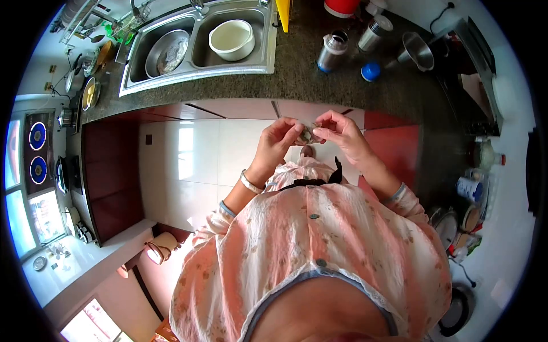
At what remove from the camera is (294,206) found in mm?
308

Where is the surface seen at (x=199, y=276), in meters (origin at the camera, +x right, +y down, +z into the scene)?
(-0.098, 0.136, 0.183)

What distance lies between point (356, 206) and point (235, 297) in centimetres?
21.8

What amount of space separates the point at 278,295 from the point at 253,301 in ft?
0.095

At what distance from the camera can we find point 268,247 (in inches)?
8.20

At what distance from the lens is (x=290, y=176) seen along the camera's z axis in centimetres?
46.2

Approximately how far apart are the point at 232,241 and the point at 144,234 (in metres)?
1.884

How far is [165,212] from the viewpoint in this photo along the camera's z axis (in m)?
1.577

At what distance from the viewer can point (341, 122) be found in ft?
1.041

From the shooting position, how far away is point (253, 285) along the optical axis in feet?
0.537

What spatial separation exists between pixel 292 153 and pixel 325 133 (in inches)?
41.26

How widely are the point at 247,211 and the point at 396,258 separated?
0.242 m

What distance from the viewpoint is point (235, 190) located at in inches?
13.54

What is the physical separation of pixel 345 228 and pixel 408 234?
103 mm

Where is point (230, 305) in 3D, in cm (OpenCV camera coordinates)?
(-4.7, 14.2, 14.2)

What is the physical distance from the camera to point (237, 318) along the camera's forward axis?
0.426 feet

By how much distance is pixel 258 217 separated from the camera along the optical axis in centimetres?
26.3

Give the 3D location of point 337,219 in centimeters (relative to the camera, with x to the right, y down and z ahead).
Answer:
(9.3, 6.8, 23.7)
